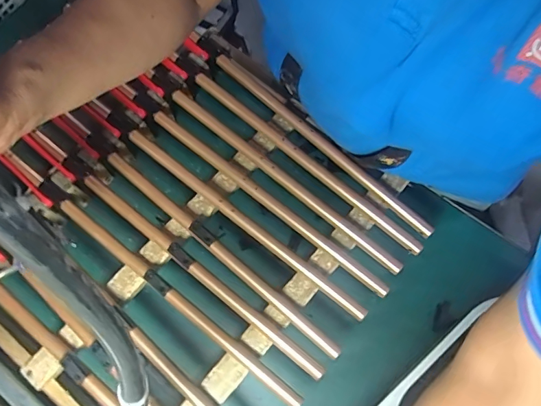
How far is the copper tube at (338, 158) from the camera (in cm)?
57.8
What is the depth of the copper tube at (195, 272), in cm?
51.6
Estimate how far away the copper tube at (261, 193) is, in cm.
54.8
